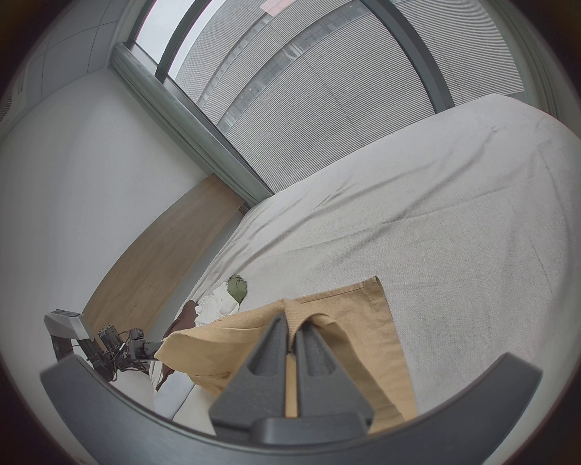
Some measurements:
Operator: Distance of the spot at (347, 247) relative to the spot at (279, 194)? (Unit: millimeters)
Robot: ~875 millimeters
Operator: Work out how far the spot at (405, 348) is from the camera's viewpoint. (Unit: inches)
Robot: ~5.5 inches
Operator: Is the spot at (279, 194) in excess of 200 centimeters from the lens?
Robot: No
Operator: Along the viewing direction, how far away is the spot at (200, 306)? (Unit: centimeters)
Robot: ~53.8 centimeters
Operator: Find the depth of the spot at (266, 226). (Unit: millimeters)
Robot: ~791 millimeters
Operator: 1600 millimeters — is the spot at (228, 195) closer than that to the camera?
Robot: Yes
